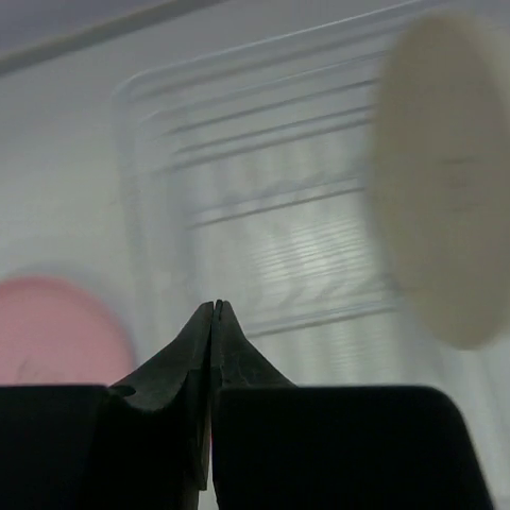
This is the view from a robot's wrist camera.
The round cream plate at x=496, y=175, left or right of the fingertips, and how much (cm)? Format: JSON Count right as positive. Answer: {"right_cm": 12.0}
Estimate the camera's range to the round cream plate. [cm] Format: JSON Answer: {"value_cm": 17.8}
